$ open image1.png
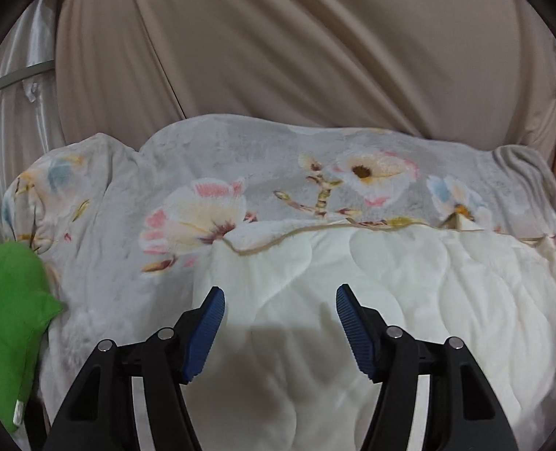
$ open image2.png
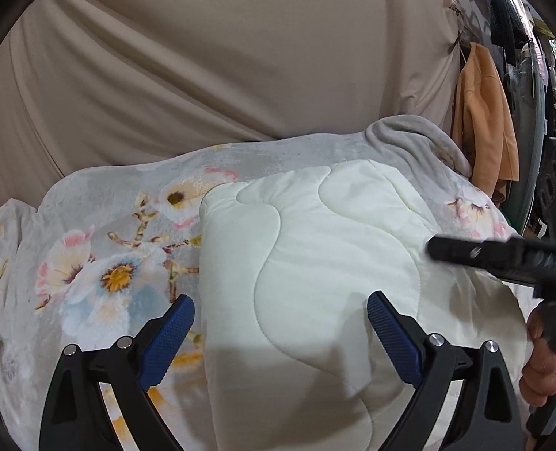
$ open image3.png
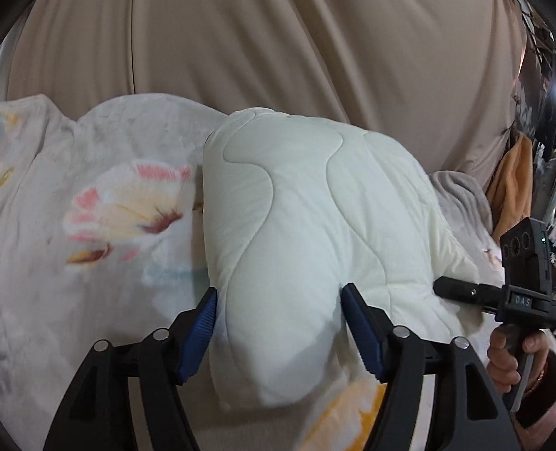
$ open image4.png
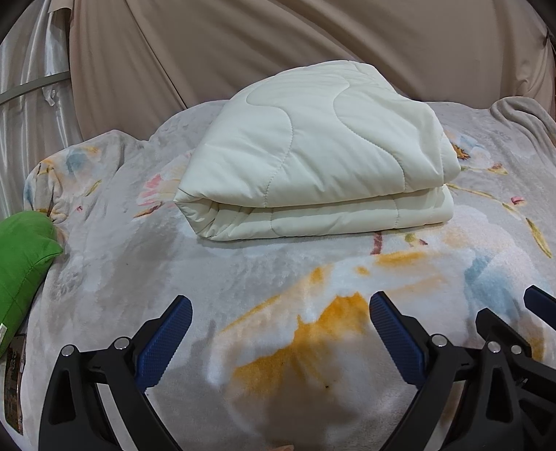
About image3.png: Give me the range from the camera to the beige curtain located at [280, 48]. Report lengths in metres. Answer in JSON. {"result_m": 0.347}
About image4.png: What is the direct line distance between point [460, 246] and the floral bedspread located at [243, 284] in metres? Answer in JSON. {"result_m": 0.194}
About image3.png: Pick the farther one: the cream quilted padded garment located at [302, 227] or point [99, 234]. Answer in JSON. {"result": "point [99, 234]"}
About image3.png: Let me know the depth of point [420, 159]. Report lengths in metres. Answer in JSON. {"result_m": 0.623}
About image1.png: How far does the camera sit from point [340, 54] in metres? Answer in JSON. {"result_m": 0.347}
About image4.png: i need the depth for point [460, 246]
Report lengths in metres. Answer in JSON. {"result_m": 0.152}
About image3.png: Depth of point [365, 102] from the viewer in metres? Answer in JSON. {"result_m": 0.462}
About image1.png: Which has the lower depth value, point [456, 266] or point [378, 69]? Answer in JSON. {"result": "point [456, 266]"}
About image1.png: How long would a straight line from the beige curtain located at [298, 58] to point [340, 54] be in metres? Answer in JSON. {"result_m": 0.088}
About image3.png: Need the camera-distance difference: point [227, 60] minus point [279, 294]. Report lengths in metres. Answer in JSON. {"result_m": 0.256}
